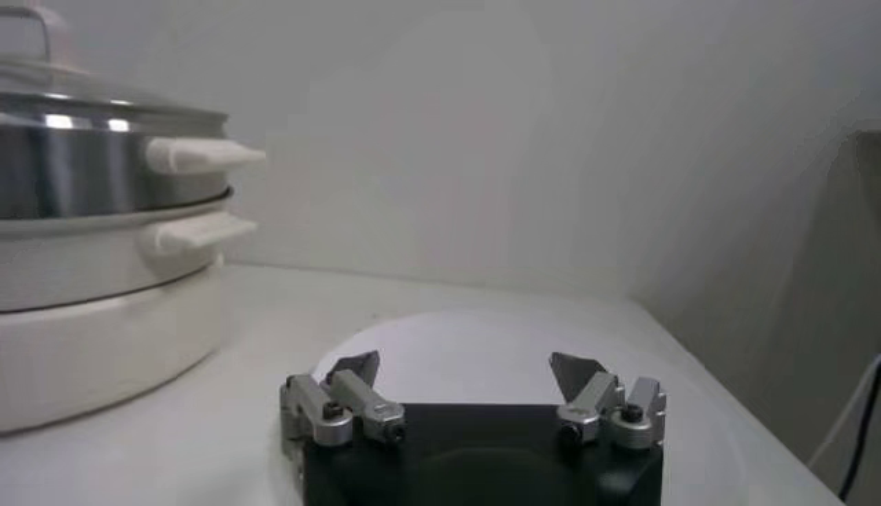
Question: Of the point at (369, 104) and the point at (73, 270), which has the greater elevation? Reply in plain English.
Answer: Of the point at (369, 104) and the point at (73, 270), the point at (369, 104) is higher.

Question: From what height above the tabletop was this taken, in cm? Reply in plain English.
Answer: The lens's height over the tabletop is 22.5 centimetres.

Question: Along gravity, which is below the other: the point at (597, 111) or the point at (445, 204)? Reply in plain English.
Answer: The one that's lower is the point at (445, 204).

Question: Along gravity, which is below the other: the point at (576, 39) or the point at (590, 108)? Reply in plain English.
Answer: The one that's lower is the point at (590, 108).

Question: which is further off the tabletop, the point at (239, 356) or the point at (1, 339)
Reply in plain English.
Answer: The one that's higher is the point at (1, 339).

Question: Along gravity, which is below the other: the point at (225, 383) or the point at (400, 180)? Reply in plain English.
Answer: Of the point at (225, 383) and the point at (400, 180), the point at (225, 383) is lower.

